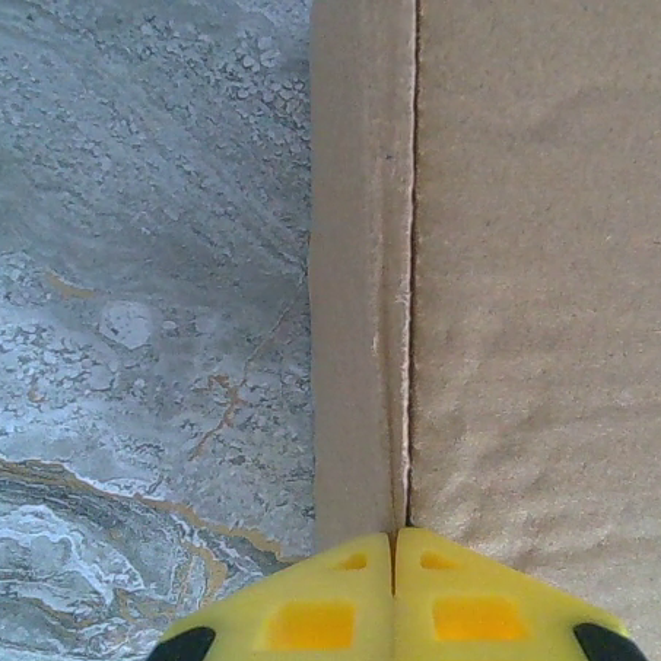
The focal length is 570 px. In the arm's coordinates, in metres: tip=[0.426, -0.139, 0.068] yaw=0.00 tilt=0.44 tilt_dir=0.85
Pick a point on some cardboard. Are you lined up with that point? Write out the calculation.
Cardboard: at (575, 261)
Going straight down, the gripper lands at: (337, 484)
Gap right in the picture ≈ 0.059 m
Gap up in the picture ≈ 0.050 m
Picture right, in the arm's axes = (cos(yaw), sin(yaw)) = (cos(0.00), sin(0.00)) = (1.000, 0.000)
Picture up, in the arm's axes = (-sin(yaw), cos(yaw)) = (0.000, 1.000)
Move = gap right · picture right + gap up · picture up = 0.059 · (1.000, 0.000) + 0.050 · (0.000, 1.000) = (0.059, 0.050) m
Target = tip + move = (0.426, -0.139) + (0.059, 0.050) = (0.485, -0.089) m
Distance to move = √(0.059² + 0.050²) = 0.077 m
Lined up (within 0.02 m)? 0.077 ≥ 0.02, so no
